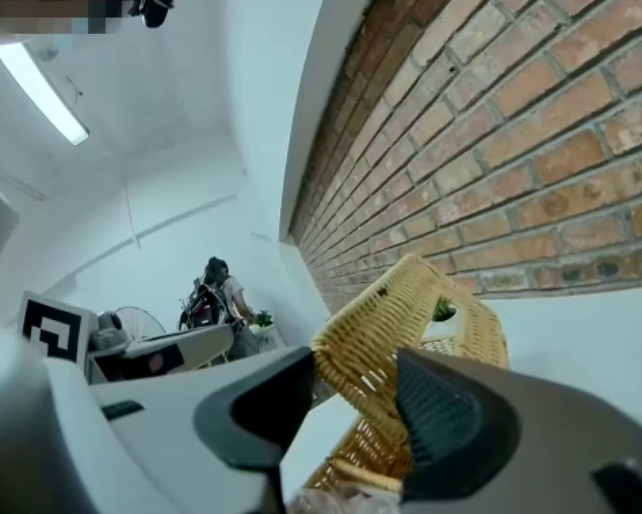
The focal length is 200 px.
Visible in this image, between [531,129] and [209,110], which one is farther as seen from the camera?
[209,110]

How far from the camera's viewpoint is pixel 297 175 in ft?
3.053

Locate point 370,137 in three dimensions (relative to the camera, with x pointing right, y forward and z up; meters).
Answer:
(0.125, 0.487, 0.322)

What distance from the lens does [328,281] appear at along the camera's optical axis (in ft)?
4.932

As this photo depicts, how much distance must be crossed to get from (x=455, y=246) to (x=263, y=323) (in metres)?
1.448

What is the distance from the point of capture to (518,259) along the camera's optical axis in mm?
261

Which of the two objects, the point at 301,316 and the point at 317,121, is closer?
the point at 317,121

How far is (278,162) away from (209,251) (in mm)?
1505

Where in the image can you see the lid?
(375,331)

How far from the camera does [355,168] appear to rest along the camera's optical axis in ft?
2.010

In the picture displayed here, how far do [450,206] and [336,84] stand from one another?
1.614ft

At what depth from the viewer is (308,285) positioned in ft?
6.679

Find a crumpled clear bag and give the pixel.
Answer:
(344, 513)

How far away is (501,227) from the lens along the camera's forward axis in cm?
27.2

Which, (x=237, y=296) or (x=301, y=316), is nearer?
(x=237, y=296)

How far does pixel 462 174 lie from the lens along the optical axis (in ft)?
0.995

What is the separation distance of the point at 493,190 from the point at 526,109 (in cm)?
14.2

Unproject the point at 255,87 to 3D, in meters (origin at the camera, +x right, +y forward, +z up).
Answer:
(-0.321, 0.747, 0.744)

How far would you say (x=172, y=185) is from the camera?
1992 millimetres
